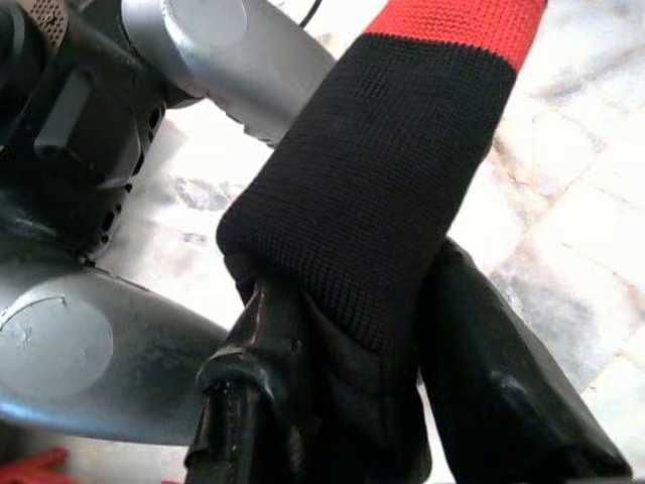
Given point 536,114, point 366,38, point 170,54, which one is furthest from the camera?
point 536,114

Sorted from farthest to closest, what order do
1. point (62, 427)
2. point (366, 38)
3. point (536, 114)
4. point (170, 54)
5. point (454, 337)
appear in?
point (536, 114) > point (170, 54) > point (62, 427) > point (366, 38) > point (454, 337)

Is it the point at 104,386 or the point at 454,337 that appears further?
the point at 104,386

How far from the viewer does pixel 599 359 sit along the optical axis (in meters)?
0.74

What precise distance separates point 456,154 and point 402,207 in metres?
0.02

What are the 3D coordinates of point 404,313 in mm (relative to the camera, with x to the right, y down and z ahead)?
(13, 12, 67)

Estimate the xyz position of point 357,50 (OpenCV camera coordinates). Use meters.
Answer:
(0.007, -0.040, 0.085)

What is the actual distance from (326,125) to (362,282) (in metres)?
0.03

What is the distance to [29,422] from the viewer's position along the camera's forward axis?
0.668 ft

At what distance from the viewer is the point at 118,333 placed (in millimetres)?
220

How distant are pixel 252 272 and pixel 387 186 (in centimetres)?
2.9

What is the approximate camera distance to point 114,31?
0.25 metres

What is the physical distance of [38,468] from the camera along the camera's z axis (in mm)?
901

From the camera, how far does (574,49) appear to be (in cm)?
94.6

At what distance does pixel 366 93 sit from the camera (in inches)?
3.01

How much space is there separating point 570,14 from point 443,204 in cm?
120.1

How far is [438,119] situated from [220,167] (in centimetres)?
98.6

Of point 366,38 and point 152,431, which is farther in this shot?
point 152,431

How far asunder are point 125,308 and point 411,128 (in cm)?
20.9

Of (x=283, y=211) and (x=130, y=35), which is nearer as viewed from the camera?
(x=283, y=211)

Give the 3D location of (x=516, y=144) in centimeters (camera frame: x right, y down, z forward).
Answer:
(42.9, -20.7, 89.4)

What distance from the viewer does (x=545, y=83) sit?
93.0 centimetres

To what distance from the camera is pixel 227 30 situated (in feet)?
0.85
